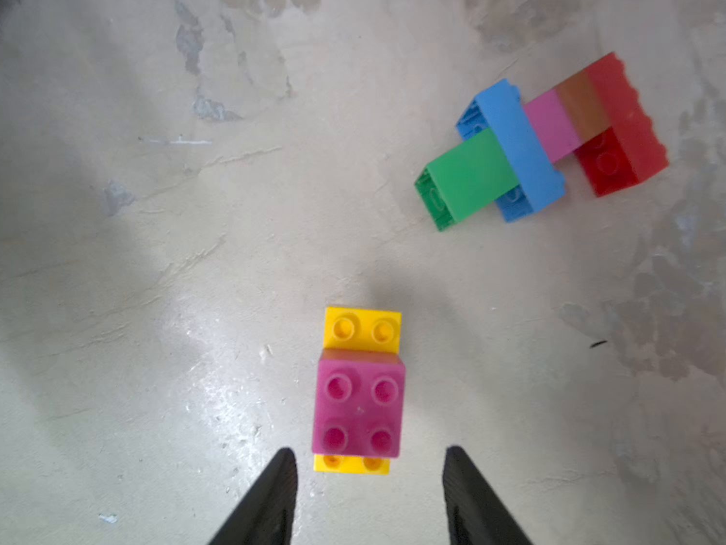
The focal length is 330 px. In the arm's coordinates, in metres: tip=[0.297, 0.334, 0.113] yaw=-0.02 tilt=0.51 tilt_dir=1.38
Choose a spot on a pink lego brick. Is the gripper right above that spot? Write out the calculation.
Pink lego brick: pixel (361, 379)
Spot straight below the gripper: (364, 427)
Gap right in the picture ≈ -0.001 m
Gap up in the picture ≈ 0.018 m
Picture right, in the arm's axes = (cos(yaw), sin(yaw)) = (cos(-0.02), sin(-0.02)) = (1.000, -0.020)
Picture up, in the arm's axes = (-sin(yaw), cos(yaw)) = (0.020, 1.000)
Move = gap right × picture right + gap up × picture up = -0.001 × (1.000, -0.020) + 0.018 × (0.020, 1.000) = (-0.001, 0.018) m
Target = tip + move = (0.297, 0.334) + (-0.001, 0.018) = (0.296, 0.352) m
Distance to move = √((-0.001)² + 0.018²) = 0.018 m
Lined up (within 0.02 m)? 0.018 < 0.02, so yes
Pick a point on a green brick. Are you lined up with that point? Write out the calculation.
Green brick: pixel (470, 174)
Spot straight below the gripper: (364, 427)
Gap right in the picture ≈ 0.055 m
Gap up in the picture ≈ 0.106 m
Picture right, in the arm's axes = (cos(yaw), sin(yaw)) = (cos(-0.02), sin(-0.02)) = (1.000, -0.020)
Picture up, in the arm's axes = (-sin(yaw), cos(yaw)) = (0.020, 1.000)
Move = gap right × picture right + gap up × picture up = 0.055 × (1.000, -0.020) + 0.106 × (0.020, 1.000) = (0.057, 0.105) m
Target = tip + move = (0.297, 0.334) + (0.057, 0.105) = (0.354, 0.439) m
Distance to move = √(0.057² + 0.105²) = 0.119 m
Lined up (within 0.02 m)? 0.119 ≥ 0.02, so no
